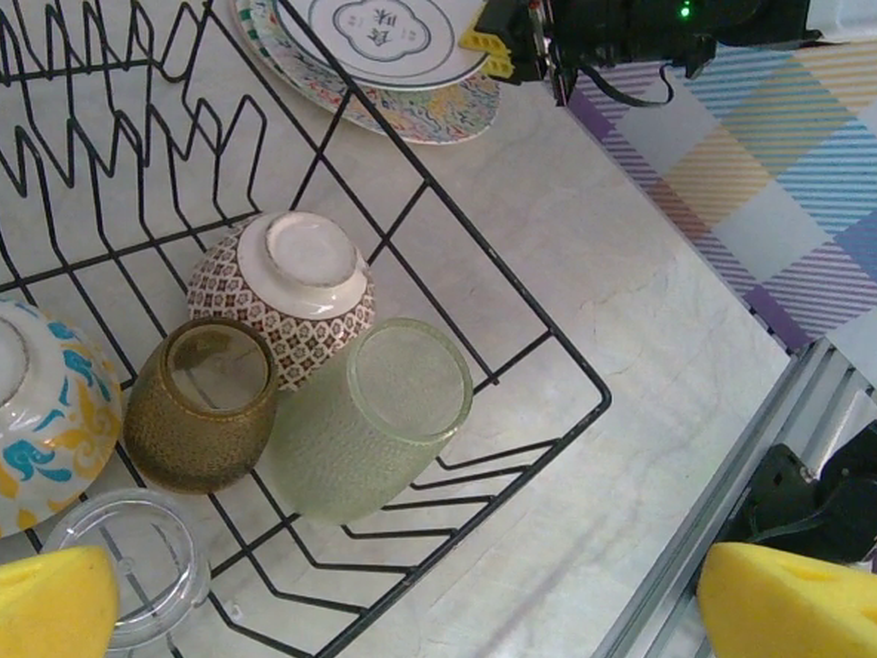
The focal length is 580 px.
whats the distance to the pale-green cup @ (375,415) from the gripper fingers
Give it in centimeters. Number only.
14.0
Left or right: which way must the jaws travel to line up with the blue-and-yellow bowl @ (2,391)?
left
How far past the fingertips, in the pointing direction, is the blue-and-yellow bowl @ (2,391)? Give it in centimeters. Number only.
13.5
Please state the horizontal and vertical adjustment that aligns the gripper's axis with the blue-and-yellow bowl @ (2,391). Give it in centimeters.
left by 16.1 / down by 4.2
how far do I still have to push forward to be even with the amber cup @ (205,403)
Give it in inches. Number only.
5.6
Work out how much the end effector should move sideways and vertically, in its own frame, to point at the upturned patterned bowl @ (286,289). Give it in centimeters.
left by 6.1 / down by 3.1
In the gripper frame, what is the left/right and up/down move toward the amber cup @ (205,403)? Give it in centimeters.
left by 8.3 / down by 5.2
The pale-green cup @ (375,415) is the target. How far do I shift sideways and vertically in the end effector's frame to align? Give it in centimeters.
left by 1.1 / down by 5.0
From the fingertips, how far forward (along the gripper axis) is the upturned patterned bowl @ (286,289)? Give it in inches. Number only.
8.9
